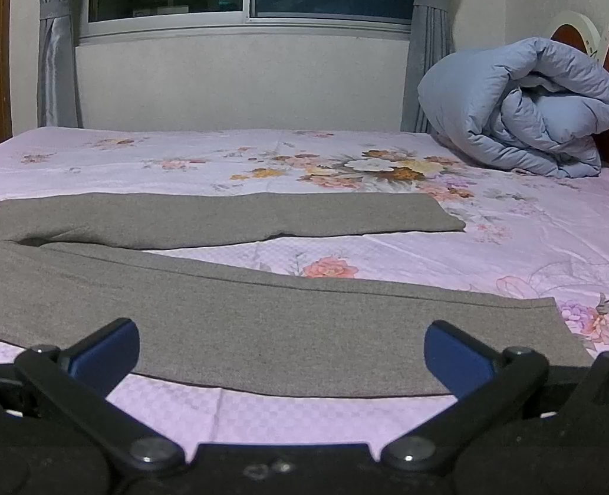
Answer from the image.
Prompt: distance camera the rolled blue quilt @ (524, 107)
(in cm) Digits only.
Response: 92.1

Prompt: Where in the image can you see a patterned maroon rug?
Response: not in view

